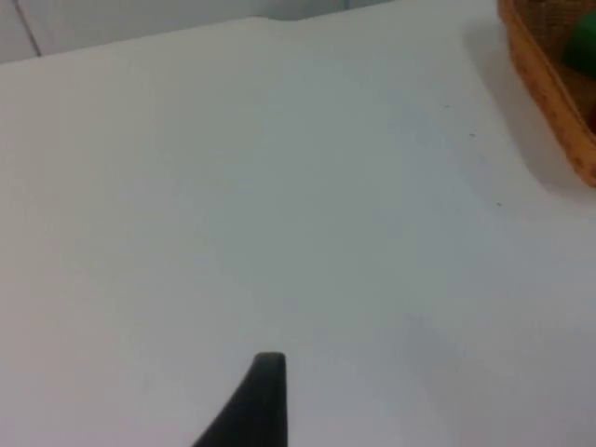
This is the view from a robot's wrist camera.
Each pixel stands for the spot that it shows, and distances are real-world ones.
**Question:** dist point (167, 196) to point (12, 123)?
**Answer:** A straight line from point (167, 196) to point (12, 123) would be 21.1 cm long.

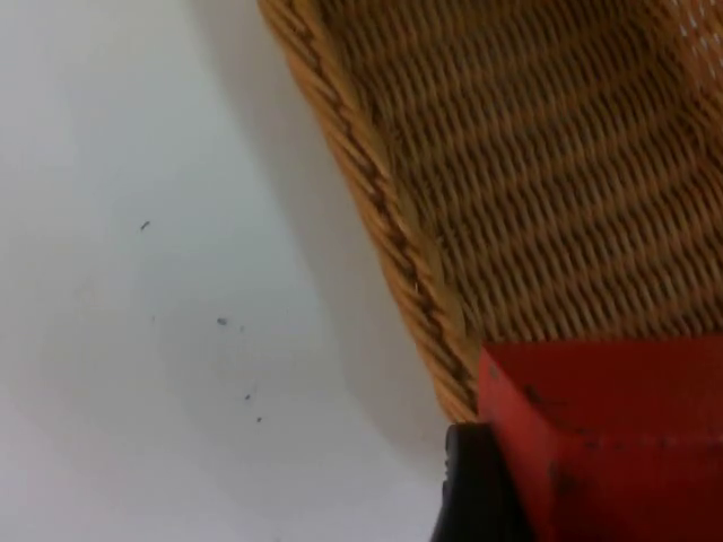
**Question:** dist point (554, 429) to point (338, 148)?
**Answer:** A straight line from point (554, 429) to point (338, 148) would be 16.1 cm long.

